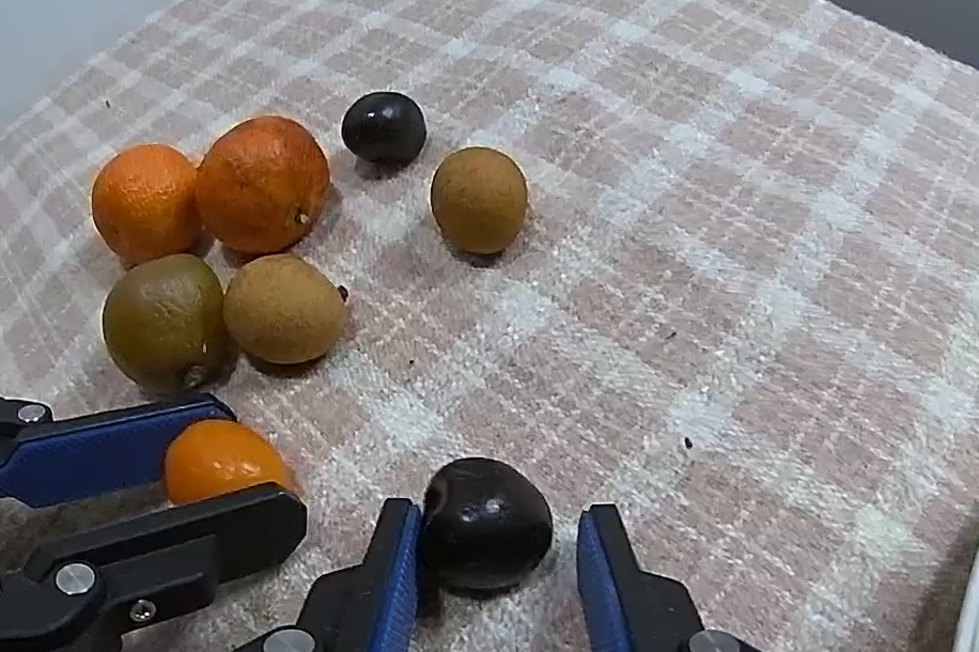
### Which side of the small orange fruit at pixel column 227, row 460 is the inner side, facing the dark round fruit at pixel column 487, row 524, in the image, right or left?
right

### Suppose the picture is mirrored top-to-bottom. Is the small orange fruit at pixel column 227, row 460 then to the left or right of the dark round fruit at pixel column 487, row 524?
left

